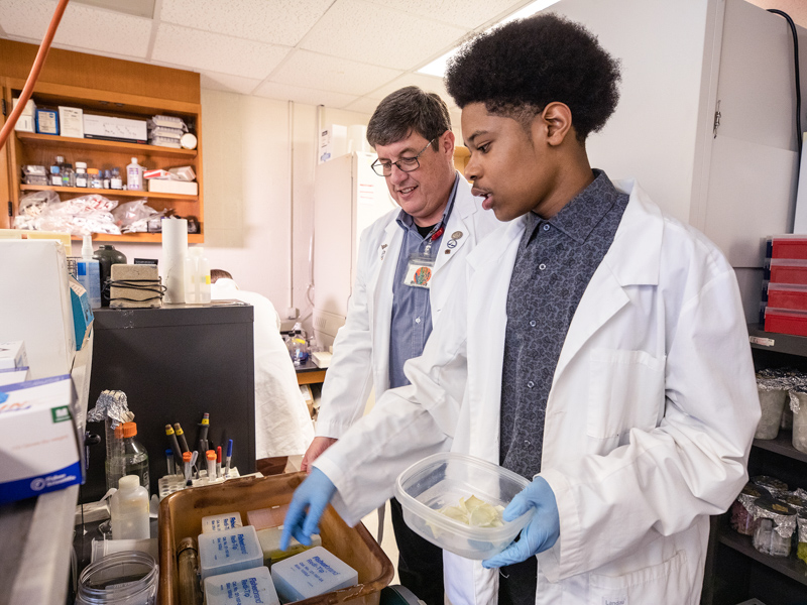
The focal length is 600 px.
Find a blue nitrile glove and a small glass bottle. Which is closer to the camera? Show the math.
Blue nitrile glove: pixel (533, 529), depth ~ 79.5 cm
Small glass bottle: pixel (134, 455), depth ~ 123.7 cm
Compare the depths: 79.5 < 123.7
Answer: blue nitrile glove
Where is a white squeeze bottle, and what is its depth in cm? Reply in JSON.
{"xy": [90, 272], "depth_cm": 135.0}
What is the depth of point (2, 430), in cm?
49.9
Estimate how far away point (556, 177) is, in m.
0.997
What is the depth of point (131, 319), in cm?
136.5
